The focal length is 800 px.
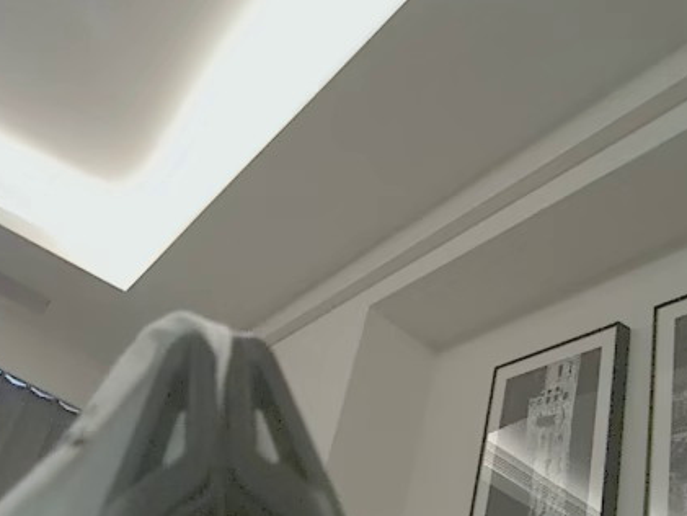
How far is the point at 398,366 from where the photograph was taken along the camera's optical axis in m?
2.481

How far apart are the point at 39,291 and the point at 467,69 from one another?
232.9 cm

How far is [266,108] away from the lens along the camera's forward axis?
91.80 inches

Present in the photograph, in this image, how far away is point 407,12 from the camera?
75.66 inches

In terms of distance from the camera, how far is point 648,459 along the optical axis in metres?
1.667

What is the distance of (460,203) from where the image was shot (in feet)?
7.471

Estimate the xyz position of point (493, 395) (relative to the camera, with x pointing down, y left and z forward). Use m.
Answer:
(0.365, -0.387, 2.166)

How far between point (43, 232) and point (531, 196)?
6.451 ft

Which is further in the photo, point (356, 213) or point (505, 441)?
point (356, 213)

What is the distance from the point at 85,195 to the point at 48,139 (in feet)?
0.955

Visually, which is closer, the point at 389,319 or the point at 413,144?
the point at 413,144

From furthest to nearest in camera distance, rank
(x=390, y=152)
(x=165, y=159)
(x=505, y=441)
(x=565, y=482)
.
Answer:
1. (x=165, y=159)
2. (x=390, y=152)
3. (x=505, y=441)
4. (x=565, y=482)

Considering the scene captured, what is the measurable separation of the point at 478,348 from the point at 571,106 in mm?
761

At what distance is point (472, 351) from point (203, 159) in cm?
105.0

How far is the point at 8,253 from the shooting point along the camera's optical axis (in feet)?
10.721

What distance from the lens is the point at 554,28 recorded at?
1865 mm

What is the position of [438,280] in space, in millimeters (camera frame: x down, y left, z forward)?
(65, -257, 2304)

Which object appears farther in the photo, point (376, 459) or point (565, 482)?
point (376, 459)

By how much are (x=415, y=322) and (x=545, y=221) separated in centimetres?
61.6

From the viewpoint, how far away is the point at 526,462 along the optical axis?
1929 mm

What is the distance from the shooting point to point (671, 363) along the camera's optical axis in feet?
5.777

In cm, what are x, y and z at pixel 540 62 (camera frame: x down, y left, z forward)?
(-44.5, -44.4, 194.5)

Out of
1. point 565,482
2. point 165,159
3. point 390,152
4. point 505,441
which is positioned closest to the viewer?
point 565,482
